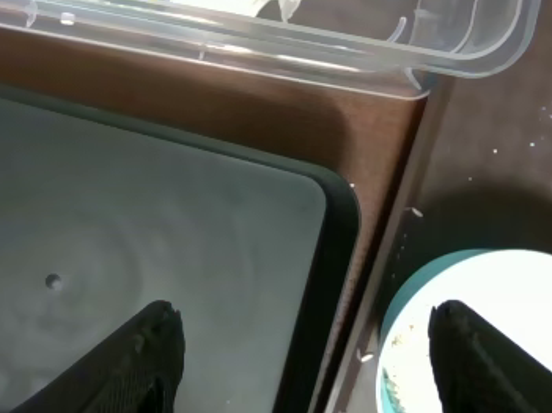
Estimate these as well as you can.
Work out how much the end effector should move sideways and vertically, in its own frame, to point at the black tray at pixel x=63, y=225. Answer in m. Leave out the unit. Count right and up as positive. [-0.120, -0.076]
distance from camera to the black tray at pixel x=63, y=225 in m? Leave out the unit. 0.256
